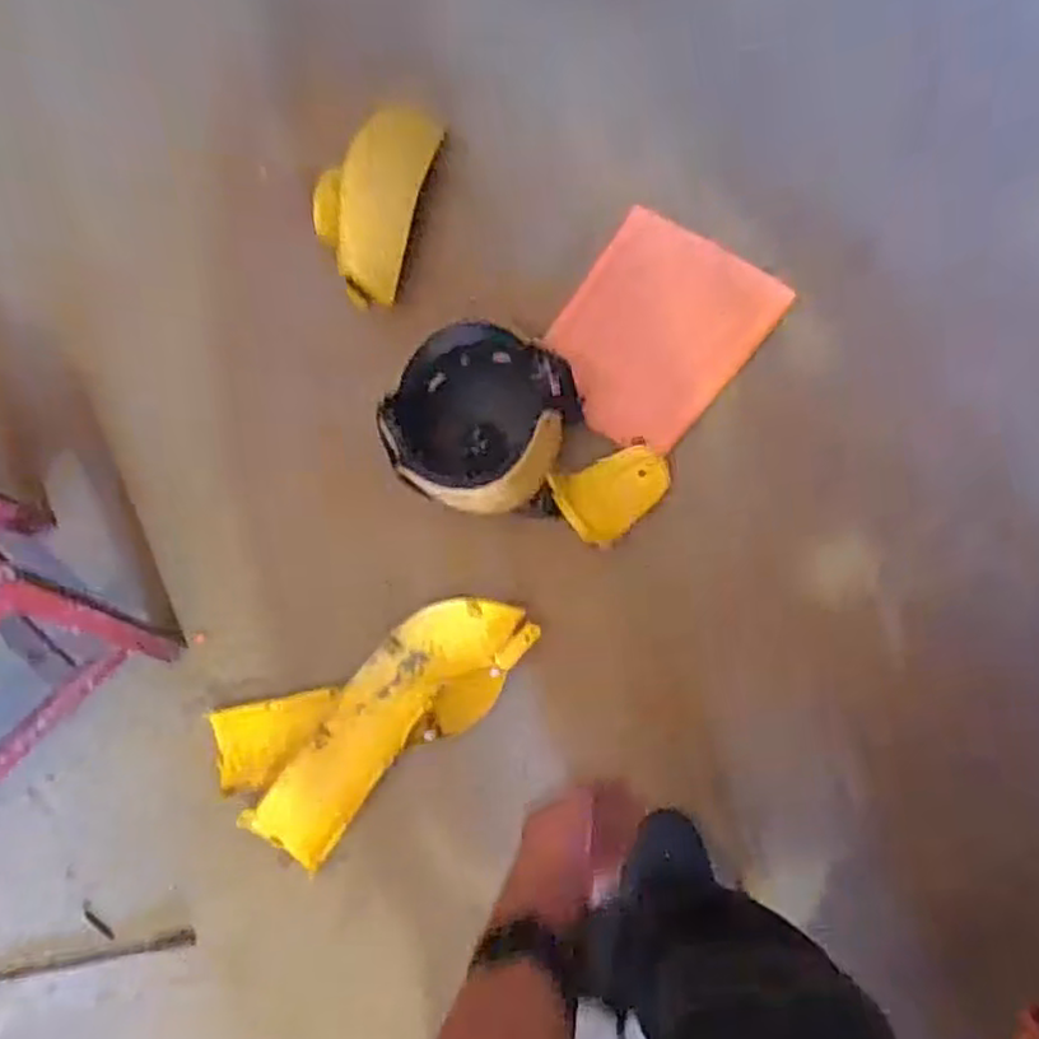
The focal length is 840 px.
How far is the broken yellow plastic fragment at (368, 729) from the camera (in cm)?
101.7
